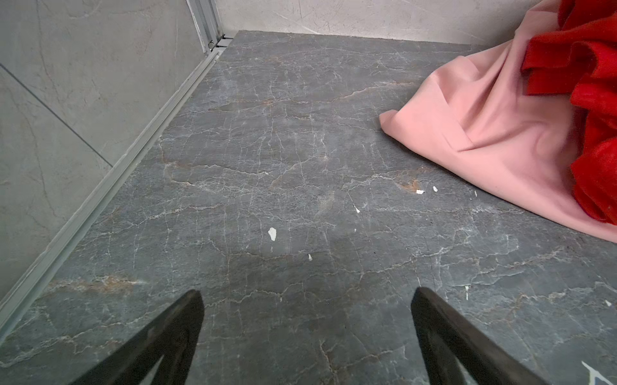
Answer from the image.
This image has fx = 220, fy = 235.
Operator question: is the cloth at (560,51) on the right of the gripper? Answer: yep
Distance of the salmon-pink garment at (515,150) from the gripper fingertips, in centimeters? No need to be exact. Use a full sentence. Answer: The gap between the jaw tips and the salmon-pink garment at (515,150) is about 20 centimeters.
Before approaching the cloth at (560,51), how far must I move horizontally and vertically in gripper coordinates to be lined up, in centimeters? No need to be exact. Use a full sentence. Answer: In gripper coordinates, pointing the fingers straight at the cloth at (560,51) calls for a shift of 21 centimeters to the right and 10 centimeters up.
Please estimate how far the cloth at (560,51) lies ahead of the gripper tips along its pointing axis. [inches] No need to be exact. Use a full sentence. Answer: The cloth at (560,51) lies ahead of the gripper tips, along the gripper axis, by 5 inches.
